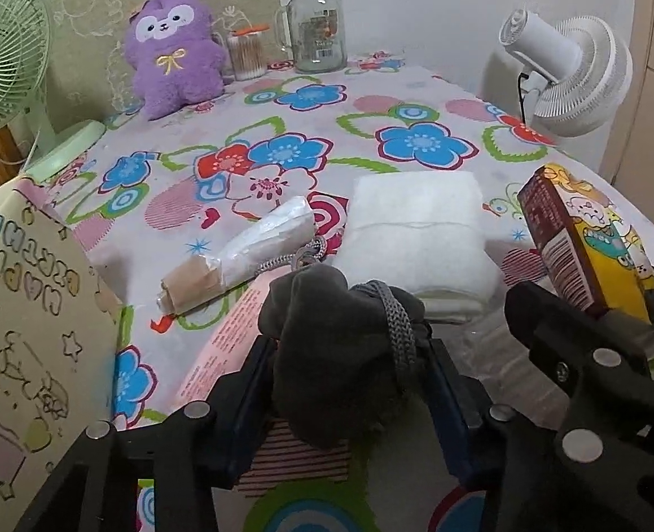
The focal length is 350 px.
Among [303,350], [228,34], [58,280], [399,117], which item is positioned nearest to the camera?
[303,350]

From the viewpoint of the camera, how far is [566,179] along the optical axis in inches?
4.19

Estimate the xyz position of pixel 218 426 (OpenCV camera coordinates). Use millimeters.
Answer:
(-26, 38, 74)

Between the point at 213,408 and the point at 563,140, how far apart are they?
1.197 meters

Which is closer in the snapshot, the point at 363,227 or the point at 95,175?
the point at 363,227

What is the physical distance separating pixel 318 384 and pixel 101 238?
0.234 m

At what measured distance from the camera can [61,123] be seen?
473 millimetres

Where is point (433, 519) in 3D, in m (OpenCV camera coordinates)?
(0.036, 0.091, 0.096)

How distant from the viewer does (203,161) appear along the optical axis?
0.968ft

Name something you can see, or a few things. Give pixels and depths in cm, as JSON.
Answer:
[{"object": "purple plush toy", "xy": [174, 52], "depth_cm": 38.0}, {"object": "plastic-wrapped roll", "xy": [253, 250], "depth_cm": 16.9}, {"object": "dark grey pouch", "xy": [337, 357], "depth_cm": 9.7}]

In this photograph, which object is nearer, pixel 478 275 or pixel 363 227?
pixel 478 275

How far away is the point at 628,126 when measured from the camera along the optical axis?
2.496 ft

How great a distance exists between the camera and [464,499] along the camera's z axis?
0.322 ft

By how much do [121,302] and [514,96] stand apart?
93.6cm

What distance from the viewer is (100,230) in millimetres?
243

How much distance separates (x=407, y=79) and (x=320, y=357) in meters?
0.413

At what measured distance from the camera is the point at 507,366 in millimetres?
132

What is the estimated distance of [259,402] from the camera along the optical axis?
8.9 centimetres
